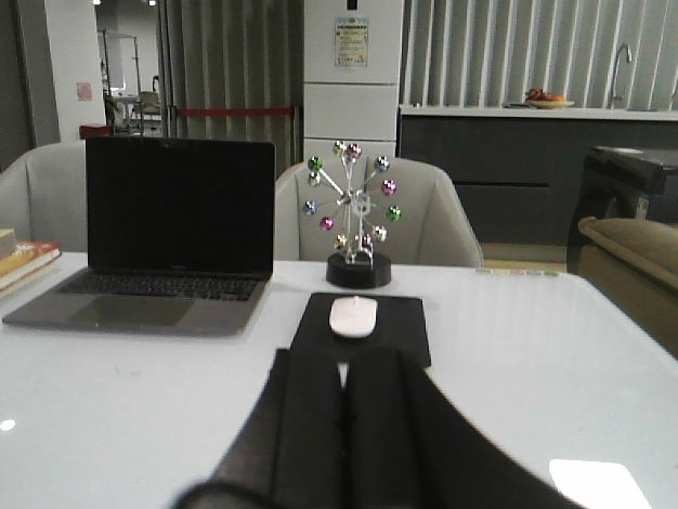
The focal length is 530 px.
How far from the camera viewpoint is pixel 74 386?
21.35 inches

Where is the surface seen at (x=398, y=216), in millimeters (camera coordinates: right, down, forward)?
(90, -58, 807)

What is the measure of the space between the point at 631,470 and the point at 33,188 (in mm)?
1229

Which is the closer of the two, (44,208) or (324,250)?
(324,250)

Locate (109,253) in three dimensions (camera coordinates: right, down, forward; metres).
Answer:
(-0.367, -0.001, 0.856)

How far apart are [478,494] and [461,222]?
0.956 metres

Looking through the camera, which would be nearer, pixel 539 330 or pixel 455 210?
pixel 539 330

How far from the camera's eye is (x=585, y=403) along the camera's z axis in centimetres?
54.0

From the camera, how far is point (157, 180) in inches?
32.82

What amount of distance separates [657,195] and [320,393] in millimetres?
1887

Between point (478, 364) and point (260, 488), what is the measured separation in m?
0.566

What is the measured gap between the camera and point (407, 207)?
1.063 meters

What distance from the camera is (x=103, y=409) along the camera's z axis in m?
0.506

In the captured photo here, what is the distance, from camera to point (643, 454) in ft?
1.535

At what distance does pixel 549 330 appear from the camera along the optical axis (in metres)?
0.696

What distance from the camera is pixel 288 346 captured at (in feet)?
2.090

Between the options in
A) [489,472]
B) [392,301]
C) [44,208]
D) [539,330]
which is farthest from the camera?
[44,208]

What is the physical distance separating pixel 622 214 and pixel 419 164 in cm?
108.9

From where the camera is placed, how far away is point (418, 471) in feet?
0.271

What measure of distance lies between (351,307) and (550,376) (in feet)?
0.801

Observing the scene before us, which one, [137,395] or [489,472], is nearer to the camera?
[489,472]

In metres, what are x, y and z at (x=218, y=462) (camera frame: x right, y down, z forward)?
(-0.093, 0.160, 0.415)

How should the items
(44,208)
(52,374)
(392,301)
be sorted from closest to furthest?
1. (52,374)
2. (392,301)
3. (44,208)
